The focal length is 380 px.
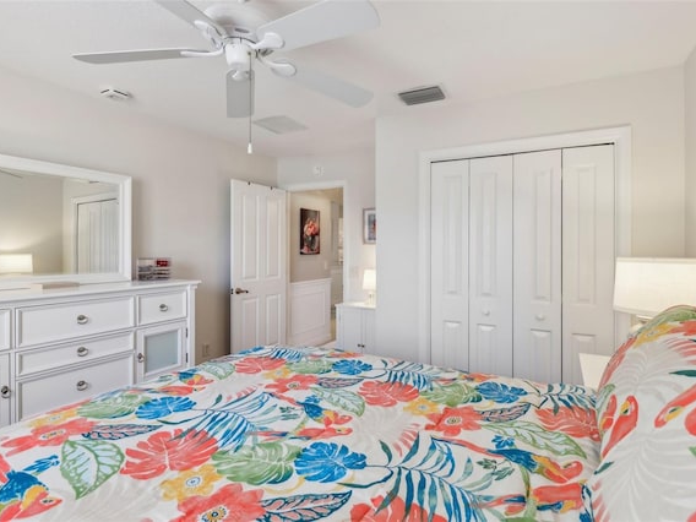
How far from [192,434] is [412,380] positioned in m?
0.88

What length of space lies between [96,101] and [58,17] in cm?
115

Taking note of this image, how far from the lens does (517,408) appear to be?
51.7 inches

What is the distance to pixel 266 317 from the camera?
4.39 m

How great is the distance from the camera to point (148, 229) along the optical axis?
11.2ft

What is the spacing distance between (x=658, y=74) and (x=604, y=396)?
7.84 ft

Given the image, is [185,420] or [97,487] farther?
[185,420]

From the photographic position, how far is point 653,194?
7.66 feet

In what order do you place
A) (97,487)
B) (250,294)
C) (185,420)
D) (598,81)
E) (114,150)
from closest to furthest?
(97,487)
(185,420)
(598,81)
(114,150)
(250,294)

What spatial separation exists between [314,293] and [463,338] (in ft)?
9.19

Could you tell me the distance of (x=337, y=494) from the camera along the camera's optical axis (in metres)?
0.87

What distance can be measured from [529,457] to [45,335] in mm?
2616

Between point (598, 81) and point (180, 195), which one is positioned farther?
point (180, 195)

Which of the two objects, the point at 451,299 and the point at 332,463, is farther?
the point at 451,299

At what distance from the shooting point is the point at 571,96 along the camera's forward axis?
2.57 meters

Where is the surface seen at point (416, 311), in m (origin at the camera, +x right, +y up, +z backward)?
(0.58, -0.43, -3.17)

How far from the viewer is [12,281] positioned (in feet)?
8.40

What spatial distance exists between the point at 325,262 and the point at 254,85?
135 inches

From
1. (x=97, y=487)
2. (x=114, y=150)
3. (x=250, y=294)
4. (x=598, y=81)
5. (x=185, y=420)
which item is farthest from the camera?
(x=250, y=294)

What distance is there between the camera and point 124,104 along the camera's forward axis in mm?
3086

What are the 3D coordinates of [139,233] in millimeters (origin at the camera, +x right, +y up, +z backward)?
(-1786, 237, -3329)

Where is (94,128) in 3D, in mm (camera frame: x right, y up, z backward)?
(-1950, 1028, -3014)

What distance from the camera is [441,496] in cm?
84
